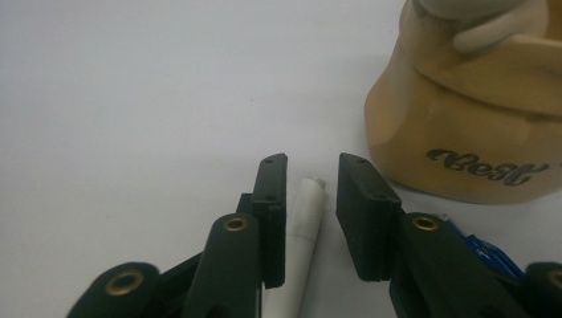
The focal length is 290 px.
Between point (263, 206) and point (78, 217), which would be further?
point (78, 217)

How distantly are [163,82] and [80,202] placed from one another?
89mm

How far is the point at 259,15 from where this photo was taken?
8.64 inches

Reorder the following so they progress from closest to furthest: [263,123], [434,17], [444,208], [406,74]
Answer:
[434,17]
[406,74]
[444,208]
[263,123]

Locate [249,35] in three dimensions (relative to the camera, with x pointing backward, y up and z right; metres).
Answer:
(-0.208, 0.091, -0.023)

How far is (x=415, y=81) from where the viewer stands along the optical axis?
91mm

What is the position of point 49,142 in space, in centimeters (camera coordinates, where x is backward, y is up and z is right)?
(-17.3, 1.1, -14.1)

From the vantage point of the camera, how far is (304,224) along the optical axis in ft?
0.412

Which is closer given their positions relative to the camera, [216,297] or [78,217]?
[216,297]

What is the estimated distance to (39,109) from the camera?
190 millimetres

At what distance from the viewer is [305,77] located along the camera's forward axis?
0.178 metres

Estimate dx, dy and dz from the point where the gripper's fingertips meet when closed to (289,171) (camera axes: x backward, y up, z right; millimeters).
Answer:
(-31, 2, -5)

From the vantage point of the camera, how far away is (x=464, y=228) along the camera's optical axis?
0.119 m

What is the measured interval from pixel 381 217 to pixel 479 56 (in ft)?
0.155

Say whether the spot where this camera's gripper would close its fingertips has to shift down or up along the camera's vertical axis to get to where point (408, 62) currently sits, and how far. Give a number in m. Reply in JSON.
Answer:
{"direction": "up", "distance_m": 0.039}

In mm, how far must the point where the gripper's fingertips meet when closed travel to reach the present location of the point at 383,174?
42

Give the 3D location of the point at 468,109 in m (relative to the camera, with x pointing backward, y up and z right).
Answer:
(-0.082, 0.015, 0.054)

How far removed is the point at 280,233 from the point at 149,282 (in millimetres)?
31

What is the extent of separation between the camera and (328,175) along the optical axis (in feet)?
0.459

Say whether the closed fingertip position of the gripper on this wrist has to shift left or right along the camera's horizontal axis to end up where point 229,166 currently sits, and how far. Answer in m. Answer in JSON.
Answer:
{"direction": "left", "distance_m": 0.036}

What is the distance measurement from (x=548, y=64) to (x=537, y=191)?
6.1 centimetres

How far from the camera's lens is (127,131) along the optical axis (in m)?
0.170

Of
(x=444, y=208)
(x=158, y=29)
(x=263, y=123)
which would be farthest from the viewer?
(x=158, y=29)

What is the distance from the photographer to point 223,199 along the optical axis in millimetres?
139

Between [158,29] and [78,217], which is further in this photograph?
[158,29]

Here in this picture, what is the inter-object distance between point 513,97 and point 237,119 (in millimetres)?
125

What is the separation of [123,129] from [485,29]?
0.177m
